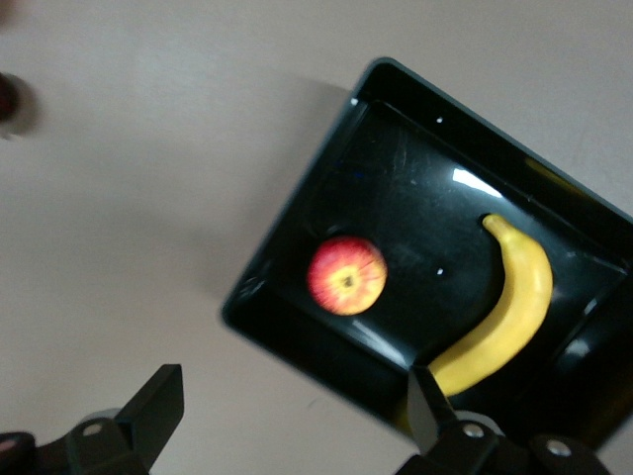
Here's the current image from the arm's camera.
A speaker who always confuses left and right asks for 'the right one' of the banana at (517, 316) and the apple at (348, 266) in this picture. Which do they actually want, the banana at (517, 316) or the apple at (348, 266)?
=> the apple
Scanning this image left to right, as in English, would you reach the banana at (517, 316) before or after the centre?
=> after
